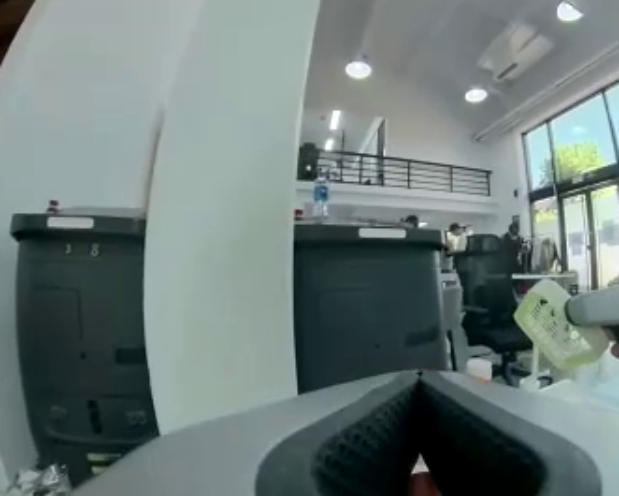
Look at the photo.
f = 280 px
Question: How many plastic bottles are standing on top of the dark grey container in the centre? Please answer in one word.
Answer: One

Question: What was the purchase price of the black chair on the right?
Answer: The price of the chair cannot be determined from the photograph.

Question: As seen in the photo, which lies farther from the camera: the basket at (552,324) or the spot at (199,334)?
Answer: The spot at (199,334)

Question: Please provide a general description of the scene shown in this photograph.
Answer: The photograph shows a bright, high-ceilinged room with white walls, an upper level bordered by a black railing, and tall windows on the right. Large dark grey containers stand on the left and in the centre, separated by a pale vertical panel, while a pale yellow-green perforated basket and a black chair are visible on the right. The dark, textured fingers of a gripper appear at the bottom.

